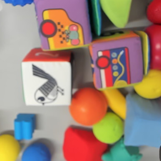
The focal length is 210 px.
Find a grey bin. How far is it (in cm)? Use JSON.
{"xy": [6, 41], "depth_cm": 39.7}
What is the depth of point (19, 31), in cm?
39.1
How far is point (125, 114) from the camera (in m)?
0.409
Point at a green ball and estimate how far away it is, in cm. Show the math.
Pixel: (108, 127)
Edges: (98, 139), (121, 119)
Apparent size = √((121 - 98)² + (139 - 119)²) = 30 px
True size ≈ 5.9 cm
Depth = focal length × true size / apparent size = 210 × 5.9 / 30 = 41.3 cm
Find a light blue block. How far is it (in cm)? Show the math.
Pixel: (148, 120)
Edges: (148, 146), (151, 99)
Apparent size = √((151 - 148)² + (146 - 99)²) = 47 px
True size ≈ 8.4 cm
Depth = focal length × true size / apparent size = 210 × 8.4 / 47 = 37.5 cm
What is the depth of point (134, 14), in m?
0.374
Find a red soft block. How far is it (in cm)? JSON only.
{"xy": [83, 148], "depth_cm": 41.8}
